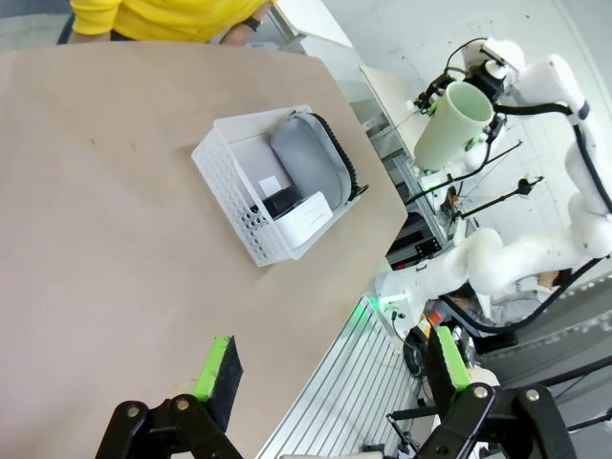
* **distance to the surface at [508, 34] minus distance to the surface at [189, 414] (centimetres):** 185
* **closest between the surface at [249, 227] and the surface at [491, 184]:** surface at [249, 227]
* **more remote of the surface at [405, 298] and the surface at [467, 189]:** surface at [467, 189]
* **the surface at [551, 38] camera distance (centimetres):** 177
